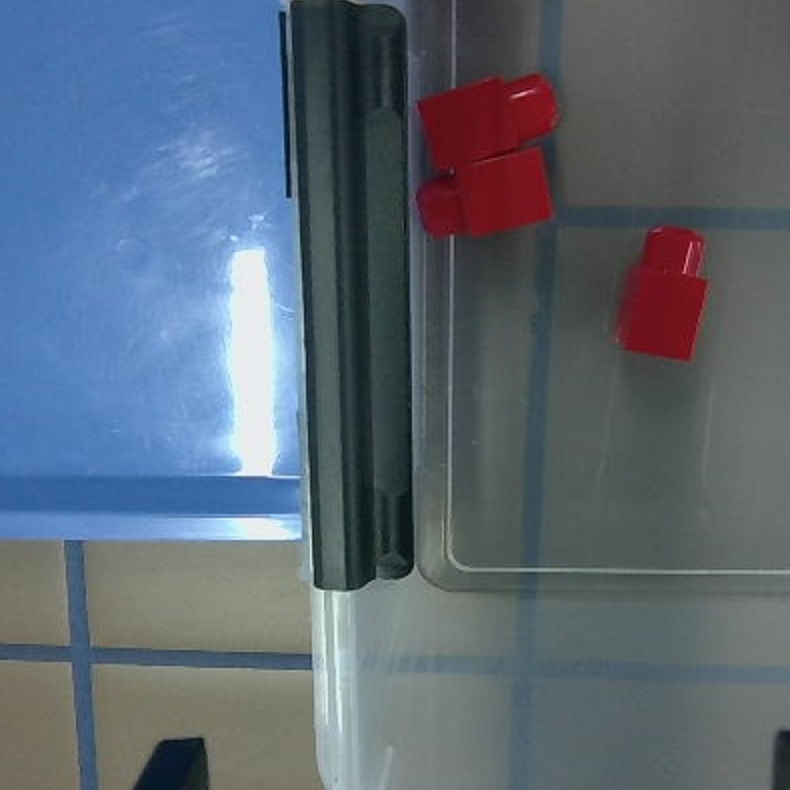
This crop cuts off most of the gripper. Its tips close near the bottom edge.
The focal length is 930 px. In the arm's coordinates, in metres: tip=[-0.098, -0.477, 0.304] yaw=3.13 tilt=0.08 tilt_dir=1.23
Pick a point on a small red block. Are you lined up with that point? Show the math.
Small red block: at (481, 119)
Going straight down, the gripper lands at: (458, 417)
Error right in the image: about 0.011 m
Error up in the image: about 0.137 m
Image right, in the arm's axes = (cos(yaw), sin(yaw)) = (cos(3.13), sin(3.13)) = (-1.000, 0.012)
Image up, in the arm's axes = (-sin(yaw), cos(yaw)) = (-0.012, -1.000)
Move = error right * image right + error up * image up = 0.011 * (-1.000, 0.012) + 0.137 * (-0.012, -1.000) = (-0.013, -0.137) m
Goal = tip + move = (-0.098, -0.477) + (-0.013, -0.137) = (-0.111, -0.614) m
Distance to move = sqrt((-0.013)^2 + (-0.137)^2) = 0.138 m
Lined up (within 0.02 m)? 0.138 >= 0.02, so no
